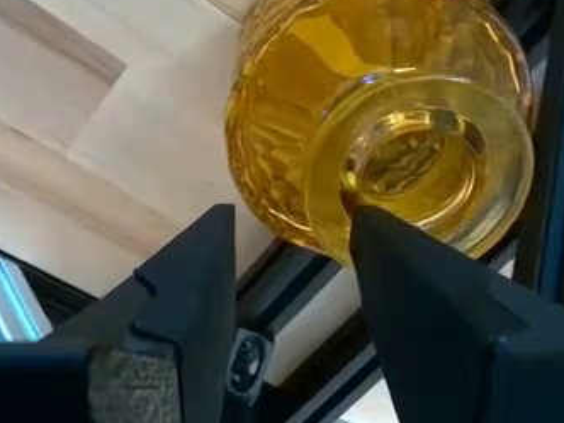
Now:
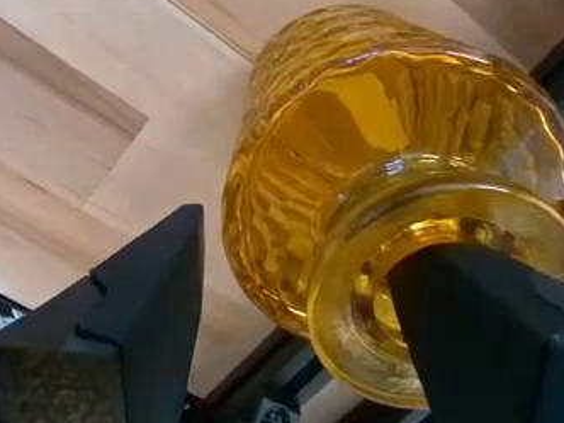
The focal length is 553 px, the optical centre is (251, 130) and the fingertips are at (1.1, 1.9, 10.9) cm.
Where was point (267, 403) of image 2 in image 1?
[243, 332]
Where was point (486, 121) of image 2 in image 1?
[442, 36]
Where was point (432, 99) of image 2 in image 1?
[391, 23]
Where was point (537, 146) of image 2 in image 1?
[491, 53]
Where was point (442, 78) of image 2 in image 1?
[399, 4]
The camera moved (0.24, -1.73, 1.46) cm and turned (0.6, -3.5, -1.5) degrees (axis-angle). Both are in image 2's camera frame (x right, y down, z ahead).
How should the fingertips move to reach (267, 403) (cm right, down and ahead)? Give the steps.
Same point in image 1: (243, 332)
Lens distortion: small
Without the rotation = (243, 332) rotated by (-0.6, 3.5, 1.5) degrees = (271, 339)
Shift in y = 339 − 403 = -64 px
Pixels from centre = 339 − 130 = 209 px
Depth = (focal length × move down − pixels from centre × move ahead) / shift = (553 × (-1.73) − 209 × 1.46) / (-64) = (-956.69 − 305.14) / (-64) = -1261.83 / (-64) = 19.7 cm
Right of the camera = (x − centre x) × depth / focal length = (267 − 251) × 19.7 / 553 = 0.6 cm
Down from the camera = (y − centre y) × depth / focal length = (403 − 130) × 19.7 / 553 = 9.7 cm
Offset = (right, down, depth) − fingertips = (0.6, 9.7, 19.7) − (1.1, 1.9, 10.9) = (-0.5, 7.8, 8.8) cm
Would the fingertips close on that exact spot? no
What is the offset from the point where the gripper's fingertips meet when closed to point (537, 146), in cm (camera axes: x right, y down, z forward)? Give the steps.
Same point in image 1: (491, 53)
Lens distortion: small
Without the rotation = (491, 53) rotated by (-0.6, 3.5, 1.5) degrees = (534, 64)
Shift in y = 64 − 146 = -82 px
Pixels from centre = 64 − 130 = -66 px
Depth = (focal length × move down − pixels from centre × move ahead) / shift = (553 × (-1.73) − (-66) × 1.46) / (-82) = (-956.69 − (-96.36)) / (-82) = -860.33 / (-82) = 10.5 cm
Right of the camera = (x − centre x) × depth / focal length = (537 − 251) × 10.5 / 553 = 5.4 cm
Down from the camera = (y − centre y) × depth / focal length = (146 − 130) × 10.5 / 553 = 0.3 cm
Offset = (right, down, depth) − fingertips = (5.4, 0.3, 10.5) − (1.1, 1.9, 10.9) = (4.3, -1.6, -0.4) cm
Would the fingertips close on that exact spot? maybe
